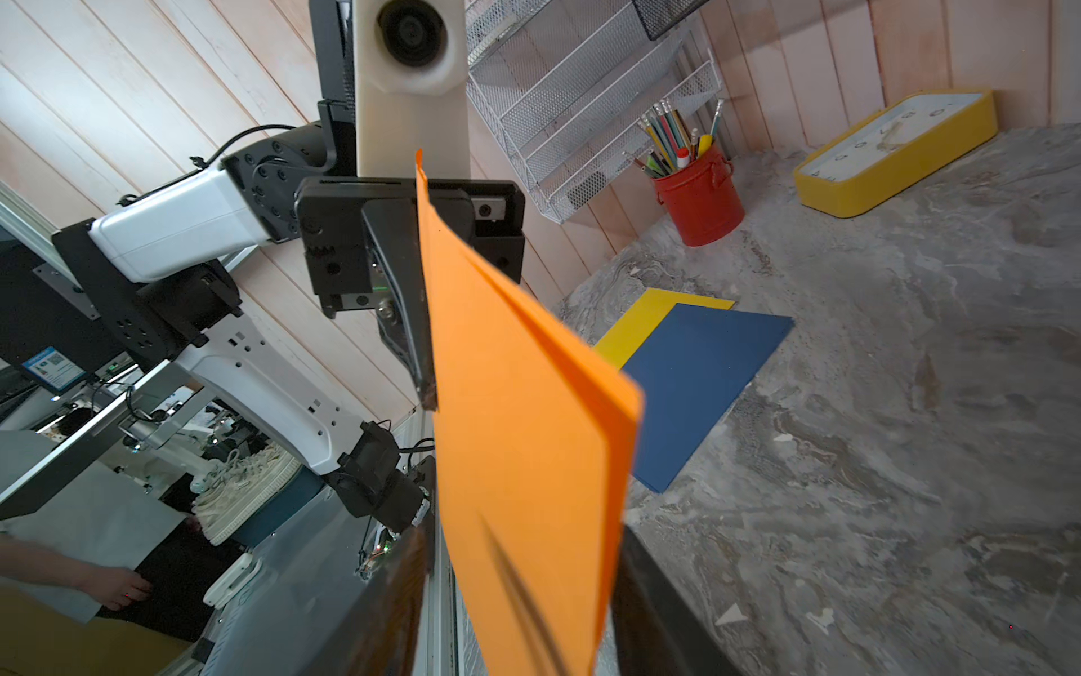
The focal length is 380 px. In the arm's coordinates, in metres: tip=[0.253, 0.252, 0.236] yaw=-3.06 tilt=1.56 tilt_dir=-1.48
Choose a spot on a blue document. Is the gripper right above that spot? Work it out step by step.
Blue document: at (696, 373)
Spot straight below the gripper: below the image
Gap right in the image ≈ 0.073 m
Gap up in the image ≈ 0.279 m
Image right, in the arm's axes = (cos(yaw), sin(yaw)) = (cos(-3.06), sin(-3.06)) = (-0.997, -0.082)
Image up, in the arm's axes = (-sin(yaw), cos(yaw)) = (0.082, -0.997)
Move = gap right × image right + gap up × image up = 0.073 × (-0.997, -0.082) + 0.279 × (0.082, -0.997) = (-0.050, -0.284) m
New position = tip + move = (0.253, 0.252) + (-0.050, -0.284) = (0.203, -0.032) m
Distance to move = √((-0.050)² + (-0.284)²) = 0.288 m
Lined up (within 0.02 m)? 0.288 ≥ 0.02, so no
